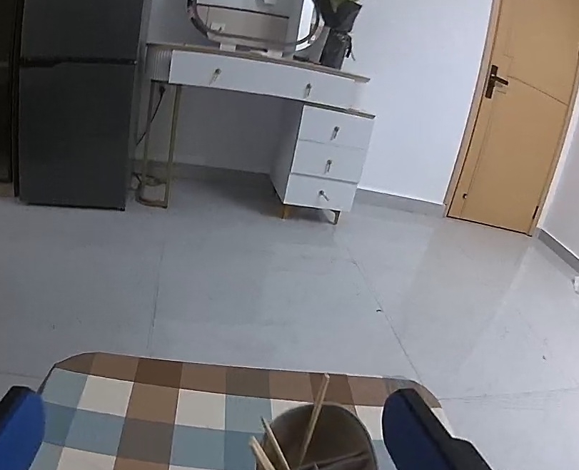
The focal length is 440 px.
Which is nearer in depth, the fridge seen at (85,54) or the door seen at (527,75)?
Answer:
The fridge sits closer.
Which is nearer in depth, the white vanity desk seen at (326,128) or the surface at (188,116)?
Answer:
The white vanity desk seen at (326,128) sits closer.
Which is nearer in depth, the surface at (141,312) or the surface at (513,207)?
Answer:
The surface at (141,312) sits closer.
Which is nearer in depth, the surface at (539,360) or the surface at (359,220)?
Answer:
The surface at (539,360) sits closer.
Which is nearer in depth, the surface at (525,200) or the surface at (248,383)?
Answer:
The surface at (248,383) sits closer.
